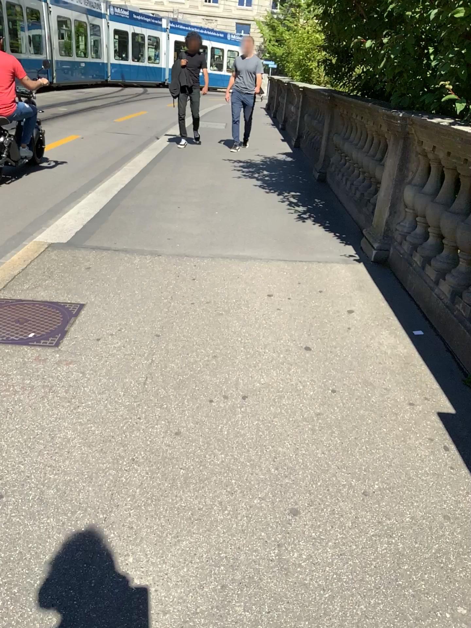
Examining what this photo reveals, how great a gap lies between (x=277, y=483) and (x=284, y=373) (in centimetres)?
74

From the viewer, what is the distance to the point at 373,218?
4238 mm

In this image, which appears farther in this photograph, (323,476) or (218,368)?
(218,368)

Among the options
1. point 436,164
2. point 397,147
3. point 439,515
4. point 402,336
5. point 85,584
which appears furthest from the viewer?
point 397,147

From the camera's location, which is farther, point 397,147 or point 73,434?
point 397,147

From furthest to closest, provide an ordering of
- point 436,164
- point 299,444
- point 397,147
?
point 397,147 > point 436,164 > point 299,444

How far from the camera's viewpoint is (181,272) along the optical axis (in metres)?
3.54

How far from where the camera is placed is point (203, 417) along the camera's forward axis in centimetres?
212

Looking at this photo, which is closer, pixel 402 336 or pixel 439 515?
pixel 439 515

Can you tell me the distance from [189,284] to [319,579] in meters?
2.18

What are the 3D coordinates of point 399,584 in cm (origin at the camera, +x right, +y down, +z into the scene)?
(46, 77, 147)

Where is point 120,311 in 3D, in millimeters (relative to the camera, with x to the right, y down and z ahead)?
(-654, -3, 2941)

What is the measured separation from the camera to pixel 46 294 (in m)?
3.11

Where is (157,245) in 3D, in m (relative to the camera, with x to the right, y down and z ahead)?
(-0.60, -0.51, 3.96)

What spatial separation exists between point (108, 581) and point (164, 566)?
0.51 feet

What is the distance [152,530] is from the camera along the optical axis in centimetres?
159

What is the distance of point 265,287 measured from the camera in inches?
134

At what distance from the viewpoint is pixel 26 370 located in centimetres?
234

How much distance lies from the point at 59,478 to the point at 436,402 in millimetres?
1587

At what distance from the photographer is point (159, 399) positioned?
2.20 metres

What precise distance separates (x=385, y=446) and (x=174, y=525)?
2.88 ft

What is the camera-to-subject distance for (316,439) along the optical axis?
2.04 meters

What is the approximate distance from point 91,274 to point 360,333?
5.73 ft
